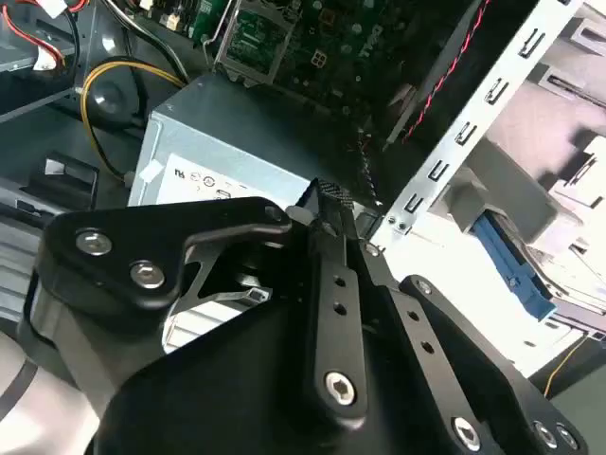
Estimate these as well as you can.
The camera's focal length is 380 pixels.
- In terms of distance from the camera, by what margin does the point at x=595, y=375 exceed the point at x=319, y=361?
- approx. 1.590 m
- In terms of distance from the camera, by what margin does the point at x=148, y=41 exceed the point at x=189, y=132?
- approx. 0.104 m
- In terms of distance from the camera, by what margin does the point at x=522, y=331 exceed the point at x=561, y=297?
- approx. 0.237 m
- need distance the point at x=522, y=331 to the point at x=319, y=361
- approx. 0.531 m
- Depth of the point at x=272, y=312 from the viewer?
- approx. 0.085 m
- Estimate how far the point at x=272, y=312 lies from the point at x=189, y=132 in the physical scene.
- approx. 0.146 m
